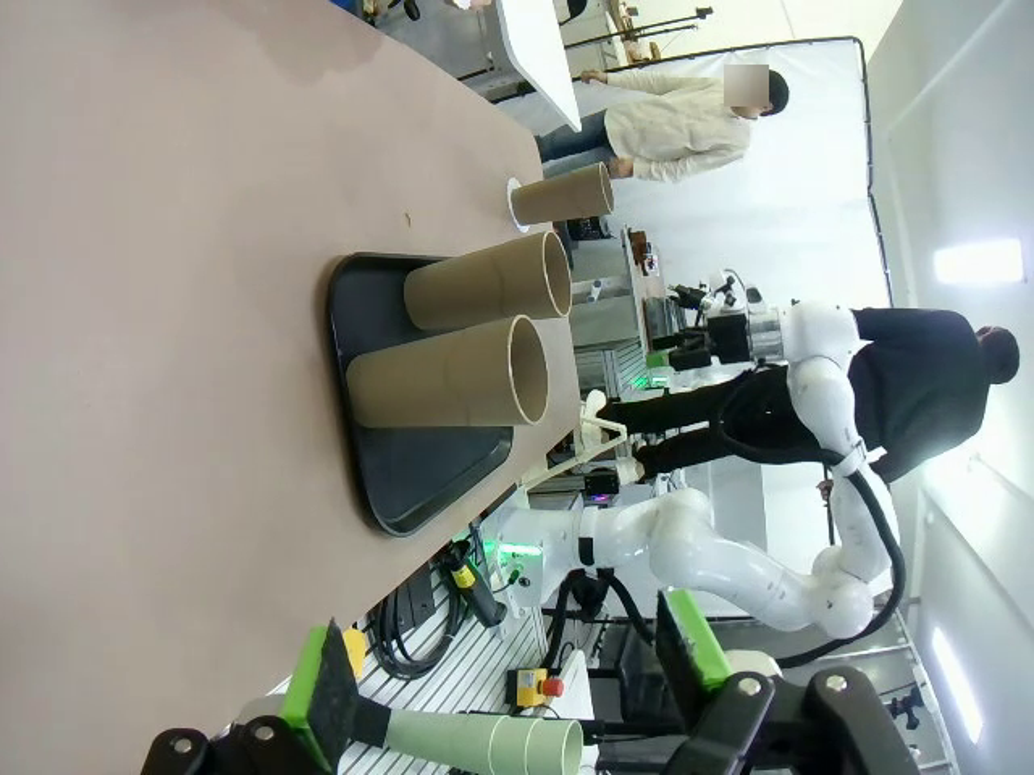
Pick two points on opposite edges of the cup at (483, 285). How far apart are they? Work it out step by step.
Real span ~ 16.6 cm
Opposite edges: (404, 299), (568, 271)
Span in pixels = sqrt((568 - 404)**2 + (299 - 271)**2) = 166 px
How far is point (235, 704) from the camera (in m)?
0.314
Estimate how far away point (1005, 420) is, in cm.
213.0
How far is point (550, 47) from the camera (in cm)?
138.5
